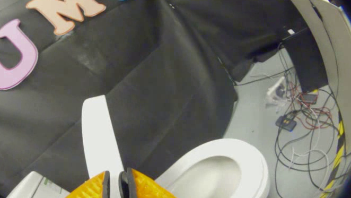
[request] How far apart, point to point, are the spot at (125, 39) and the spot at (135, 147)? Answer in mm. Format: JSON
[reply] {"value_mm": 595}
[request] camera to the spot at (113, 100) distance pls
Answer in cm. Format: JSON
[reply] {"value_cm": 70.4}
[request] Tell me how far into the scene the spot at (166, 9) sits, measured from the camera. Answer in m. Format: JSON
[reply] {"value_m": 1.058}
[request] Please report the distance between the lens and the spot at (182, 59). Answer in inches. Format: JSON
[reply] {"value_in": 40.1}
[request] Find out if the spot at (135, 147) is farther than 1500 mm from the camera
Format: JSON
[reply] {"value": false}
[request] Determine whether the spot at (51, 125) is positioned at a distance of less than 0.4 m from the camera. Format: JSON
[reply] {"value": false}
